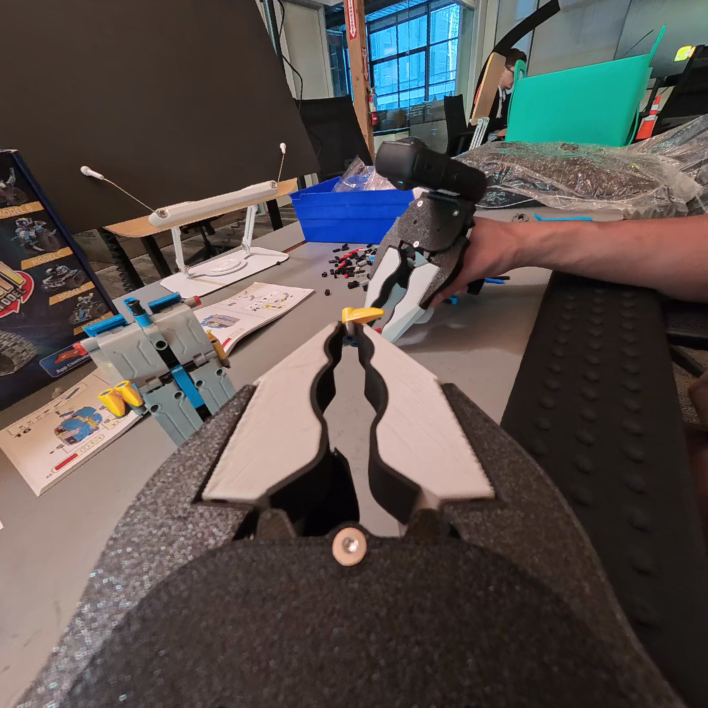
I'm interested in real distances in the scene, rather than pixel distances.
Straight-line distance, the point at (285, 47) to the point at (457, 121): 3.070 m.
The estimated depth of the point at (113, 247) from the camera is 1.593 m.
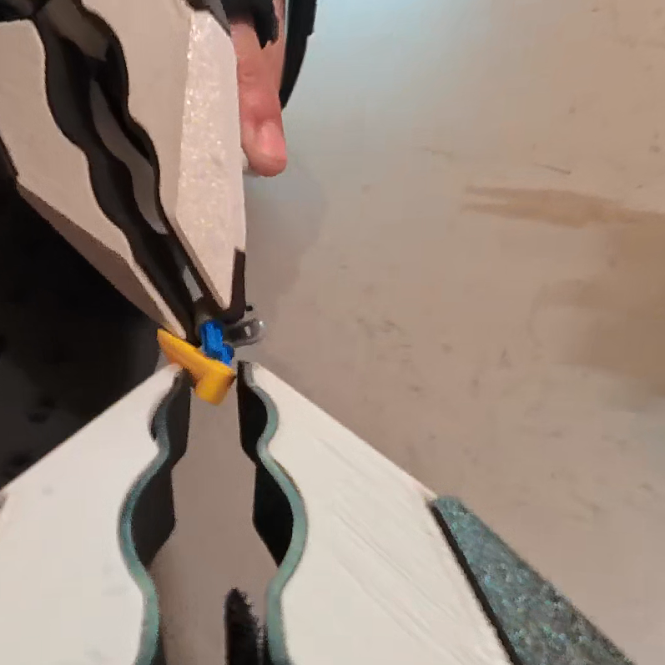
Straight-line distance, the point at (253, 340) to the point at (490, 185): 0.156 m.
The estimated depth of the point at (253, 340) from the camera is 0.160 m.
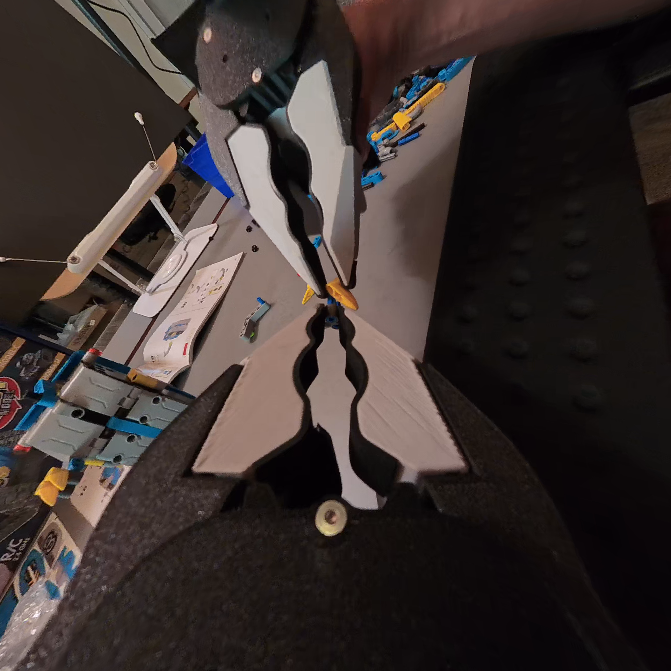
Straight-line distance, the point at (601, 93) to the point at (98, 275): 2.136 m.
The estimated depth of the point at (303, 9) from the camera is 0.125 m.
